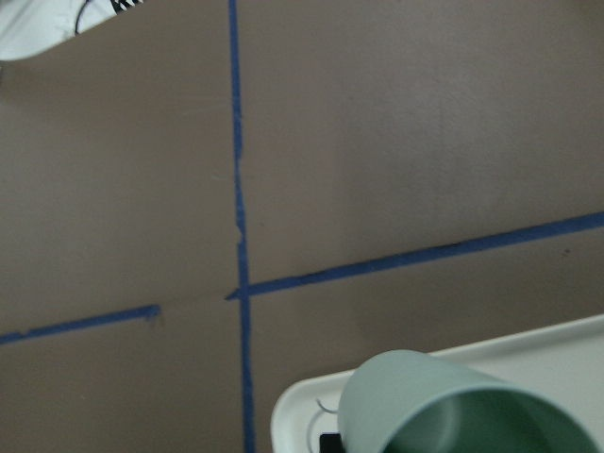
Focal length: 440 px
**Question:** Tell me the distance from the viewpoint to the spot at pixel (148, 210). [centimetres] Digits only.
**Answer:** 44.2

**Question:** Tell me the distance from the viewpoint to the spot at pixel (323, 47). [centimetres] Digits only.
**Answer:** 41.8

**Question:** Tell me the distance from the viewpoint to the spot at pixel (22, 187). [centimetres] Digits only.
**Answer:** 53.0

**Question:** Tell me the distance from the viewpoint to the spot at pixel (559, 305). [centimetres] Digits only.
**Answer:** 28.2

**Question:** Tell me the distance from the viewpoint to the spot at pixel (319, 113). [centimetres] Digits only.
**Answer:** 39.7

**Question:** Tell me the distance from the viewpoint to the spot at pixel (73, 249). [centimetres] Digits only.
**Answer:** 46.6

